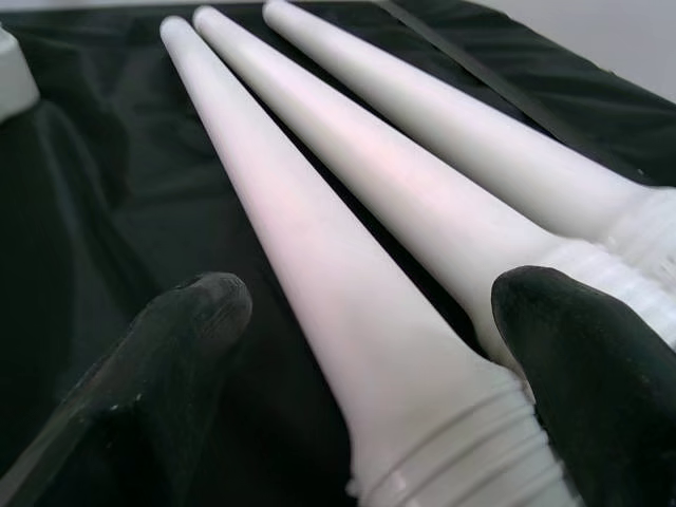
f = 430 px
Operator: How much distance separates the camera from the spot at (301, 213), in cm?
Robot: 15.6 cm
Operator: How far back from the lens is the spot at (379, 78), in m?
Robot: 0.240 m
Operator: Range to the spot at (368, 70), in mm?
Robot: 249 mm
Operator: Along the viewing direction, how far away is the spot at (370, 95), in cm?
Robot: 24.6 cm
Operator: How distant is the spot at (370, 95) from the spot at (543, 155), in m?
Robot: 0.115 m
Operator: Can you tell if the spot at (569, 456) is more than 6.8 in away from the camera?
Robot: nope
